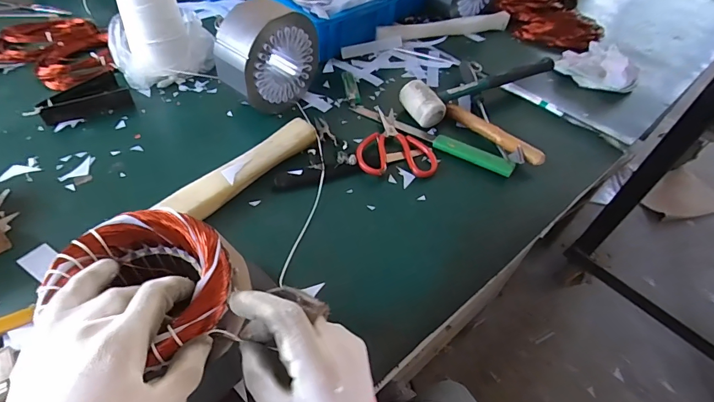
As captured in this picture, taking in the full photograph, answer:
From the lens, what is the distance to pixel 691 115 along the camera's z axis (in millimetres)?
713

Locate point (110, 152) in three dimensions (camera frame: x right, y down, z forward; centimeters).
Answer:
(-35.2, -7.0, 54.4)

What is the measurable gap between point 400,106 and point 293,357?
0.503 metres

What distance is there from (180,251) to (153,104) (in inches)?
16.12

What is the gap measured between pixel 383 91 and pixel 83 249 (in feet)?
1.734

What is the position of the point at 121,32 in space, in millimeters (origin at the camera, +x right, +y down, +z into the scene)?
(-384, -274, 627)

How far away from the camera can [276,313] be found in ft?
0.764

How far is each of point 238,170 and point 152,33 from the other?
312 millimetres

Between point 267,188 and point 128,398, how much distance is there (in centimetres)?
34.2

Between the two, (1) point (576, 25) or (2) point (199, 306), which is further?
(1) point (576, 25)

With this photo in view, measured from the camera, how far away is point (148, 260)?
319 millimetres

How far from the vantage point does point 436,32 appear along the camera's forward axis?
0.830 m

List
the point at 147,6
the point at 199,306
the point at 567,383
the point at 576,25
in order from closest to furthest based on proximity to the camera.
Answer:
1. the point at 199,306
2. the point at 147,6
3. the point at 576,25
4. the point at 567,383

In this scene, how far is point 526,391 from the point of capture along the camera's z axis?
108.0 cm

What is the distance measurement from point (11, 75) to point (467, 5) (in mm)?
839

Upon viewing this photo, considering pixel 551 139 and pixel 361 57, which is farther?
pixel 361 57

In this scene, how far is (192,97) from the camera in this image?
64.7cm

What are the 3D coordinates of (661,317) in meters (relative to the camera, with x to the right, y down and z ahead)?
(0.783, 0.302, 1.071)

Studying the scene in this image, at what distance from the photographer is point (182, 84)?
2.184 feet

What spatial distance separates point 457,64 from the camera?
73.2cm

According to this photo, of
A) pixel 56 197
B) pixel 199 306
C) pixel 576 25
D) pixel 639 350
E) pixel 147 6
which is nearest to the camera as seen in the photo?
pixel 199 306

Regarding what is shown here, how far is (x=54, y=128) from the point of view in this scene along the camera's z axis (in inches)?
22.39
